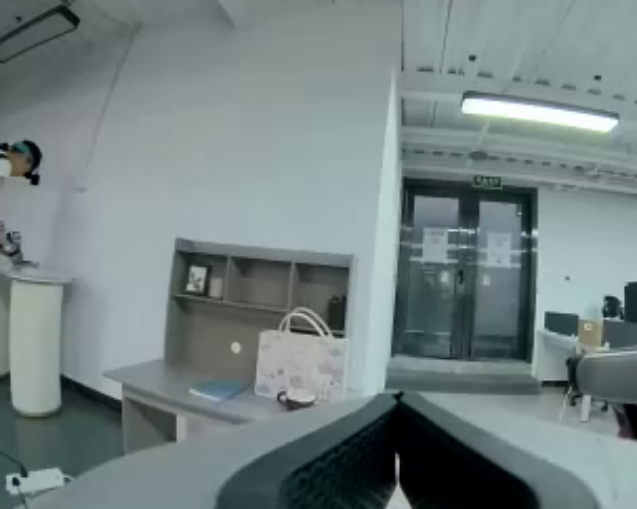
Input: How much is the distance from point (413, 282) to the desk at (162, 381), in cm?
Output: 345.8 cm.
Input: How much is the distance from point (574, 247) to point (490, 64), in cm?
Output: 315.1 cm.
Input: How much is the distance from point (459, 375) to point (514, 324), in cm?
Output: 107.5 cm.
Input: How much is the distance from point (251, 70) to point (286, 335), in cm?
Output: 157.7 cm.
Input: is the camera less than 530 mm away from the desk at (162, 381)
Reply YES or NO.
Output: NO.
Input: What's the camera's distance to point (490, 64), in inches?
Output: 80.0 in.
